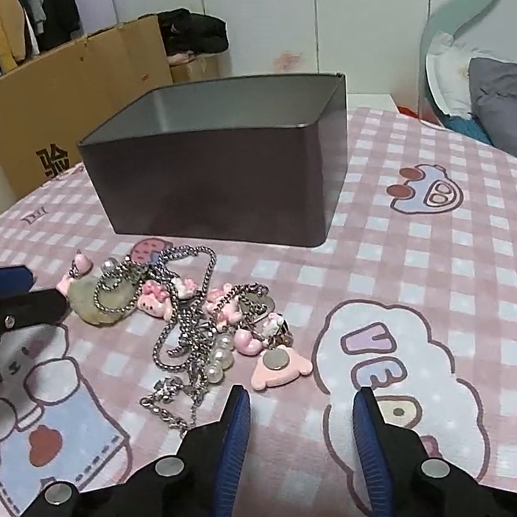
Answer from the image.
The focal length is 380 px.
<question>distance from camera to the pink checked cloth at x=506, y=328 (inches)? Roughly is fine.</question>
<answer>Close to 6 in.</answer>
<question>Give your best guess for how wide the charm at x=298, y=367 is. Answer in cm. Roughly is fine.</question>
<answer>It measures about 2 cm.</answer>
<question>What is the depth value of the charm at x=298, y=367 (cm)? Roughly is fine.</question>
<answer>It's roughly 15 cm from the lens.</answer>
